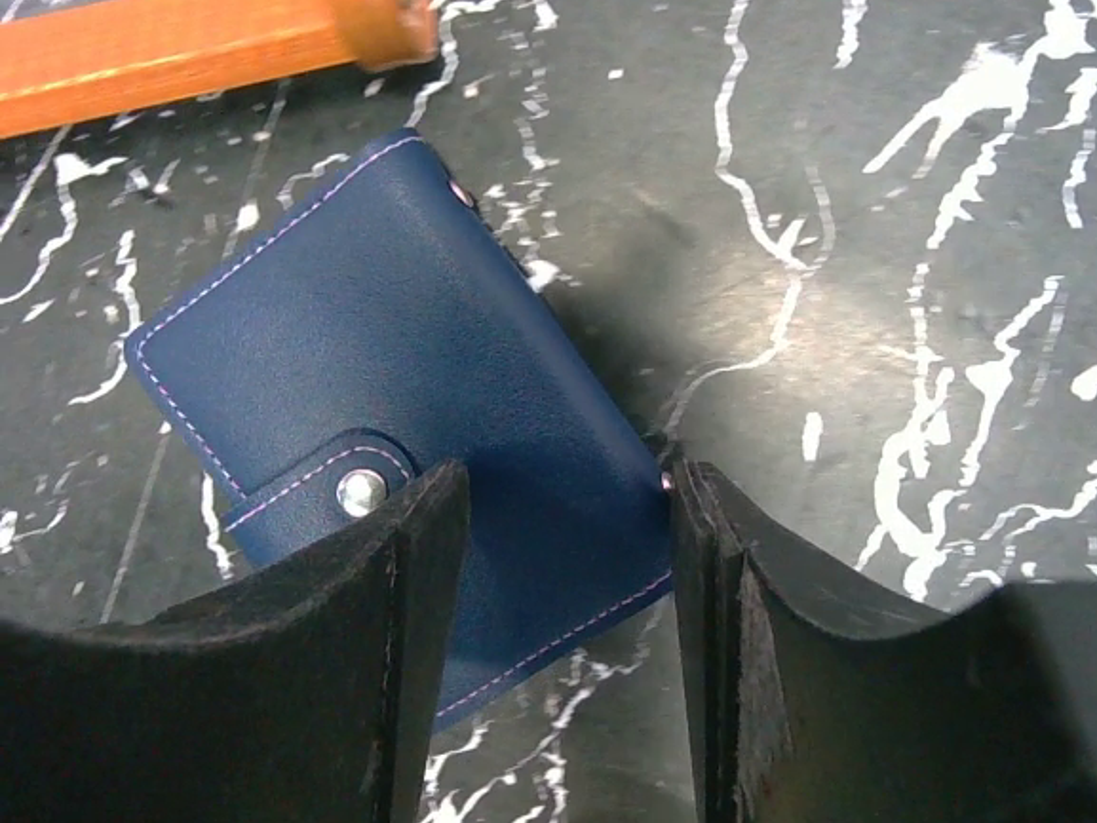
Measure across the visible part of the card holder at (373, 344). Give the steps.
Actual size ≈ 10.0 cm
Edges: (261, 240), (558, 657)
Size in pixels = √((558 − 261)² + (657 − 240)²) = 512 px
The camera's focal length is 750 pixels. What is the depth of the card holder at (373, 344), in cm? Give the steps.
Distance = focal length × actual size / size in pixels = 750 × 10.0 / 512 = 14.6 cm
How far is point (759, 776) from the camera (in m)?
0.07
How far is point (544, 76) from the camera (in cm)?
15.3
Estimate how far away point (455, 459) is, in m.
0.15
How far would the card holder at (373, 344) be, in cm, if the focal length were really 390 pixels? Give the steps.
Distance = focal length × actual size / size in pixels = 390 × 10.0 / 512 = 7.6 cm
